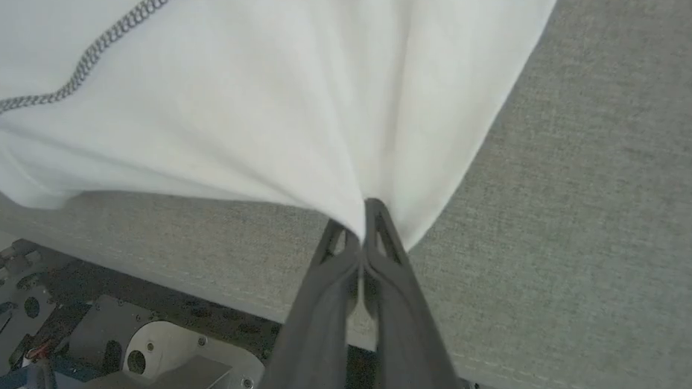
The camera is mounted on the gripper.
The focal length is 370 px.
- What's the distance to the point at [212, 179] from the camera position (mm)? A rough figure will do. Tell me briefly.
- Roughly 127 mm.
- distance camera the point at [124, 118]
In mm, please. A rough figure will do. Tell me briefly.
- Looks like 134 mm.
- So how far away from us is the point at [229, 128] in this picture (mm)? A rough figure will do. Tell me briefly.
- Roughly 124 mm from the viewpoint.
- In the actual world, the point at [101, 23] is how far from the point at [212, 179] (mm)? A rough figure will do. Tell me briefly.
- roughly 75 mm
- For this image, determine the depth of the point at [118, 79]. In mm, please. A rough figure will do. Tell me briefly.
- Maybe 133 mm.
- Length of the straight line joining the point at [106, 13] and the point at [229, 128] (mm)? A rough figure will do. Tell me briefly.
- Around 68 mm.
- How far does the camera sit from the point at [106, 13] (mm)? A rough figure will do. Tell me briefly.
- About 131 mm from the camera.
